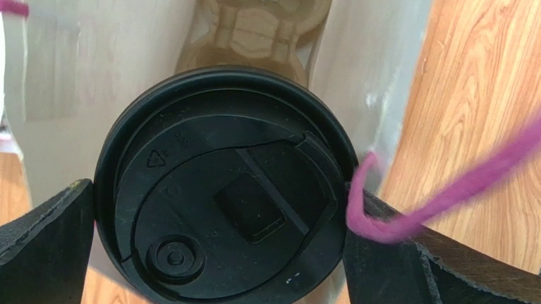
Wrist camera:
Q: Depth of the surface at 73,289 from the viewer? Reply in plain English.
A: 120 mm from the camera.
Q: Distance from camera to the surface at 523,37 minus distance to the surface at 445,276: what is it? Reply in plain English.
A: It's 270 mm deeper.
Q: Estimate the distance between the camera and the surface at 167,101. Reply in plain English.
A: Estimated at 134 mm.
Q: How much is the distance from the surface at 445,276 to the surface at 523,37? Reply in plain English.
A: Around 329 mm, point to point.
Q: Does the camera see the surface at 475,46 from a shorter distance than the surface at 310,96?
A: No.
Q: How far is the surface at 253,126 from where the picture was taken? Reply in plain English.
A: Around 127 mm.
